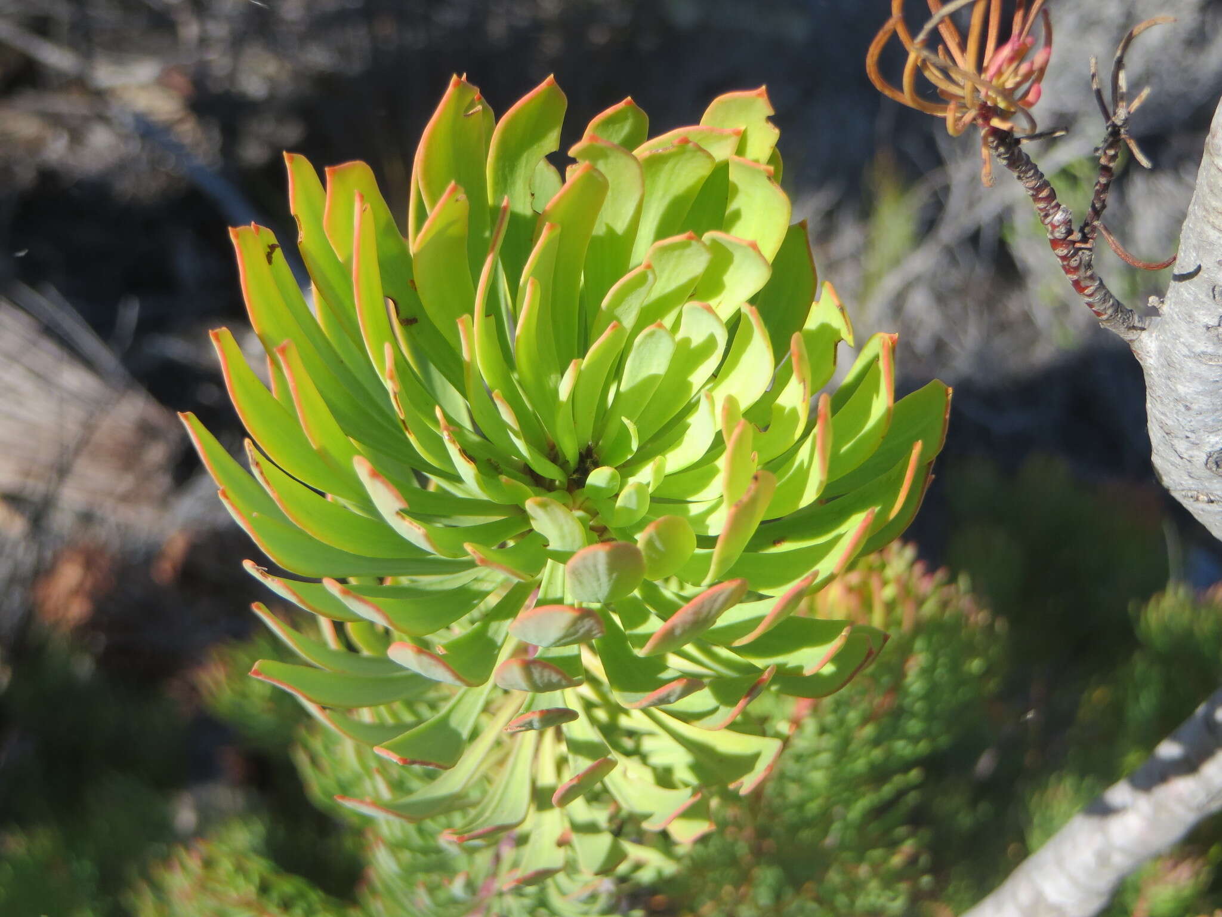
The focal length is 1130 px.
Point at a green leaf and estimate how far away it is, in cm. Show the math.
Location: (317, 551)
Edge pixels: (221, 500), (453, 569)
Apparent span = sqrt((453 - 221)^2 + (569 - 500)^2) = 242 px
Actual span: about 4.7 cm
Depth = focal length * actual span / apparent span = 1130 * 4.7 / 242 = 21.9 cm
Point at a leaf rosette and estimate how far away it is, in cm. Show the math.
Location: (564, 470)
Edge pixels: (545, 85), (576, 885)
Apparent span = sqrt((576 - 545)^2 + (885 - 85)^2) = 801 px
Actual span: about 16.2 cm
Depth = focal length * actual span / apparent span = 1130 * 16.2 / 801 = 22.9 cm
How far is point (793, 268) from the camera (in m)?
0.236
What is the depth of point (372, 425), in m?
0.239
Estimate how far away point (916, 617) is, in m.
0.303
